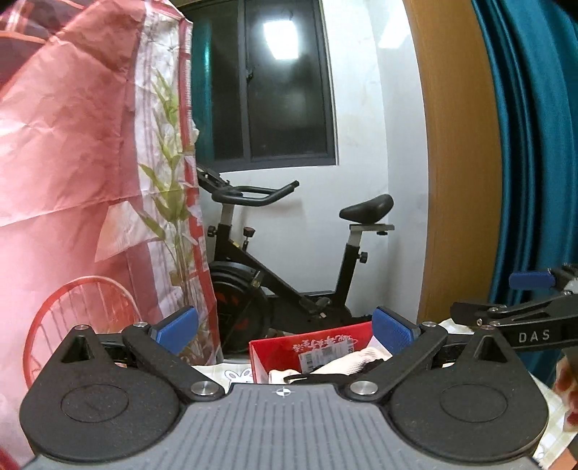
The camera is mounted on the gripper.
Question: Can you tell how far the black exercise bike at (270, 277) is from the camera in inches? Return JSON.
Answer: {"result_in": 48.9}

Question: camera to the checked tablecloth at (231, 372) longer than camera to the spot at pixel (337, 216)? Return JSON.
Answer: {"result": false}

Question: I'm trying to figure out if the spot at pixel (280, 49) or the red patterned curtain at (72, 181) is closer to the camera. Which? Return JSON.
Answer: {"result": "red patterned curtain at (72, 181)"}

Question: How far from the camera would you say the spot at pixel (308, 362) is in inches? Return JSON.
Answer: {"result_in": 22.4}

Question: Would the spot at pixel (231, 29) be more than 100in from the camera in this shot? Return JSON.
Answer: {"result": false}

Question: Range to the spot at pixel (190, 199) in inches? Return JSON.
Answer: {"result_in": 38.1}

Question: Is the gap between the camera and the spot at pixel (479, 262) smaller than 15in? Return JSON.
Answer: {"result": false}

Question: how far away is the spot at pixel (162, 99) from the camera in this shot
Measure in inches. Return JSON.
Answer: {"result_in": 29.0}

